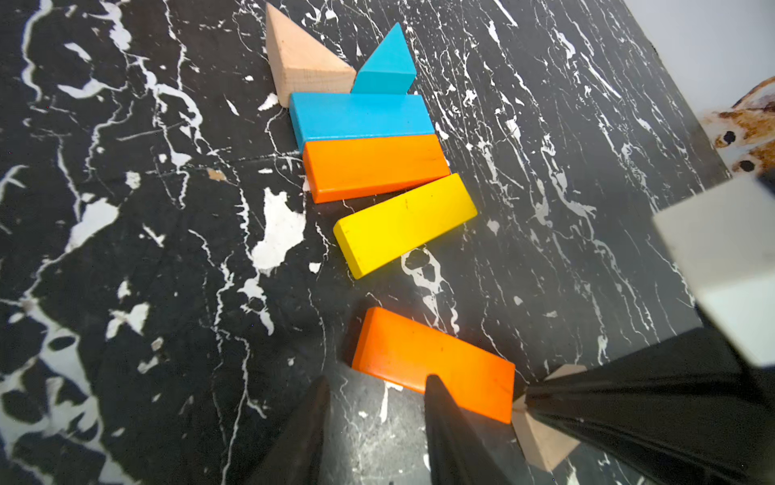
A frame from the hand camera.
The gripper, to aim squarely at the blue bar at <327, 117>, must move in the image up.
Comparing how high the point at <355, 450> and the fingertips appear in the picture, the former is lower.
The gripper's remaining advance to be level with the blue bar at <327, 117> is 0.104 m.
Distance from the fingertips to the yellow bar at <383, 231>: 0.074 m.
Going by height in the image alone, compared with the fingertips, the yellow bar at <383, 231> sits higher.
